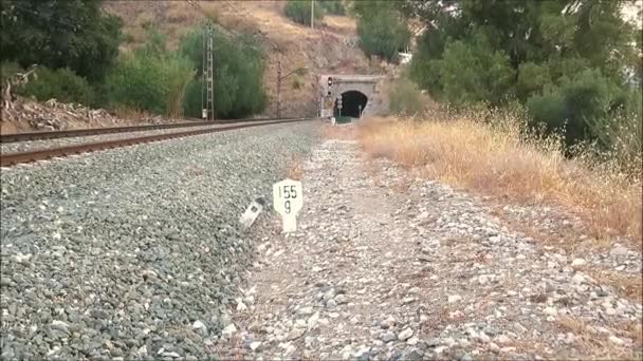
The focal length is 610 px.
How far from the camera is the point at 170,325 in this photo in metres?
4.89

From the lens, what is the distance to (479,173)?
9297 mm

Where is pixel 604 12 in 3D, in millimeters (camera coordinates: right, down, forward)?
(9104, -5428, 19641)

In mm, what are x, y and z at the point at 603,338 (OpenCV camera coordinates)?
(1607, 902, 3480)

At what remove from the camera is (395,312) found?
4574mm

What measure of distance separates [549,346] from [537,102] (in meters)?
15.8

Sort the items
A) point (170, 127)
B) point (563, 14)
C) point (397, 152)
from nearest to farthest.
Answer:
1. point (397, 152)
2. point (563, 14)
3. point (170, 127)

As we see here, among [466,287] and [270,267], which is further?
[270,267]

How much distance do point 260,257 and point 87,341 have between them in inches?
113

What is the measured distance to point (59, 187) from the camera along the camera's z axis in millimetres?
9078

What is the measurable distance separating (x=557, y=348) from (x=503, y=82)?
1844 cm

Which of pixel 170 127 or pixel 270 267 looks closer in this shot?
pixel 270 267

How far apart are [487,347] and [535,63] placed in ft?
61.6

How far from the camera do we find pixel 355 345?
4207 mm

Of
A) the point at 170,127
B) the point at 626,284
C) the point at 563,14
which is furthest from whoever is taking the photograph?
the point at 170,127

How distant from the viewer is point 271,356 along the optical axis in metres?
4.45

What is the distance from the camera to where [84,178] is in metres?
10.1

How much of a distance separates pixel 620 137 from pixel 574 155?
4.33 ft

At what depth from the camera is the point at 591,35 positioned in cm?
2019

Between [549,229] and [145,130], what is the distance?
21.0 m

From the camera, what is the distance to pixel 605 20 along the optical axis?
1983 cm

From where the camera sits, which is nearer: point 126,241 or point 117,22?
point 126,241

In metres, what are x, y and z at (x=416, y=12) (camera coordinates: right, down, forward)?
(3.60, -6.41, 23.20)
